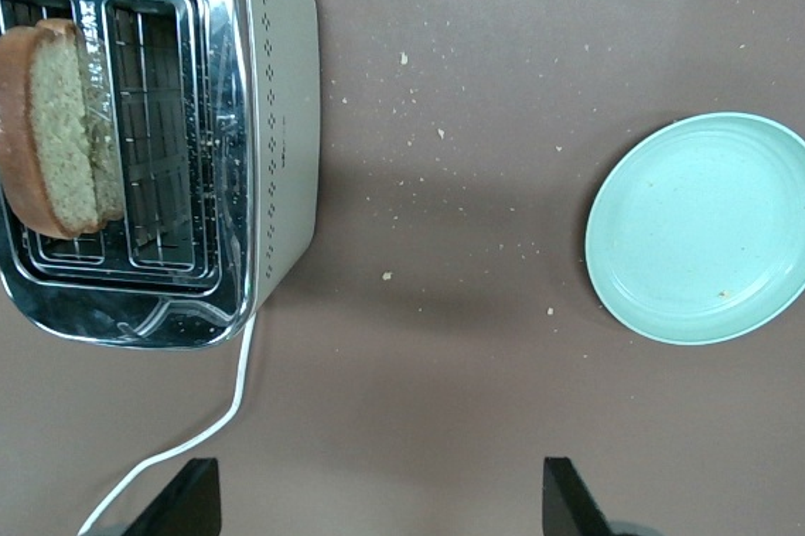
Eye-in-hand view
Should a person facing the camera turn right to look at the toaster?
yes
If the gripper was sweeping leftward in the camera view to line up with the toaster and stopped now, which describes its error, stopped short or overshot?
stopped short
